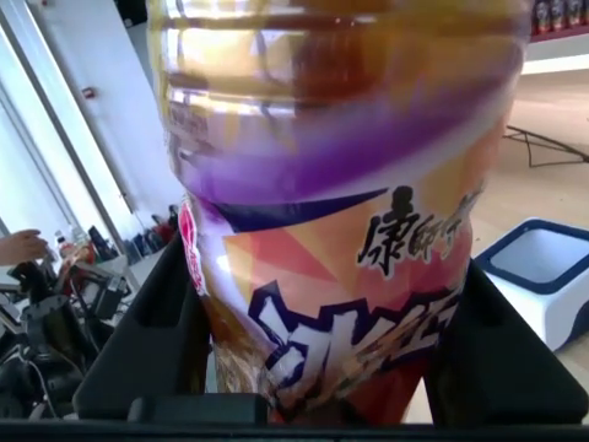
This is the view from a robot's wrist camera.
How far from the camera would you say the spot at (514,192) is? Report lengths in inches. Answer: 24.9
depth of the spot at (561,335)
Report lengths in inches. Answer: 13.5
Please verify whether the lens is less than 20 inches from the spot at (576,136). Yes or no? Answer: No.
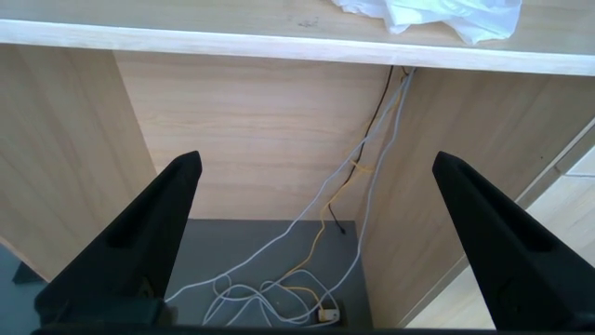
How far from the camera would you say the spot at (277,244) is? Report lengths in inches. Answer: 45.8
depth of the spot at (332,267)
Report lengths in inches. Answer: 44.3
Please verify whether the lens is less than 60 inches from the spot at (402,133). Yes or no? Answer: Yes.
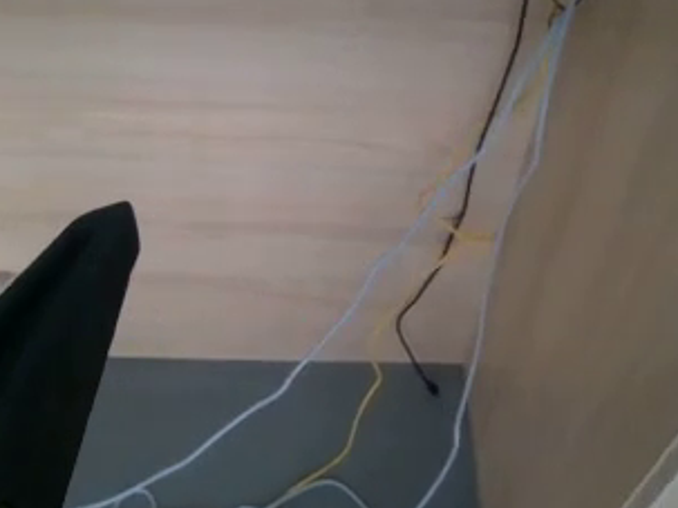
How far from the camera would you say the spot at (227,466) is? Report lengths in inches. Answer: 43.7
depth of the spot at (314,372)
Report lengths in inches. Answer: 47.6
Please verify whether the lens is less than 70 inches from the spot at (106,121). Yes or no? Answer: Yes.
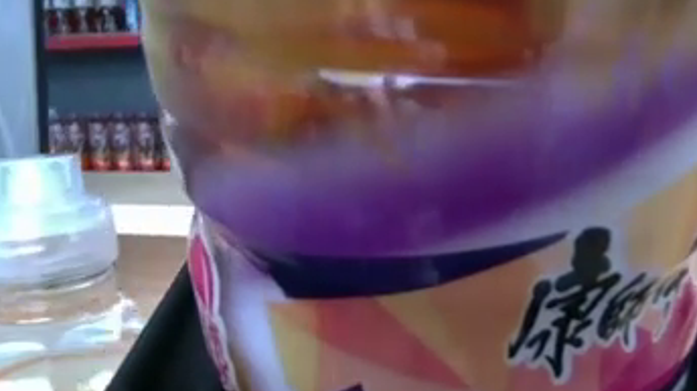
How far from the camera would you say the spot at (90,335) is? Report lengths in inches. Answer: 6.7
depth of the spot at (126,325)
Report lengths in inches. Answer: 7.0
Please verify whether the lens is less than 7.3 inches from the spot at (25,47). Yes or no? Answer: No.
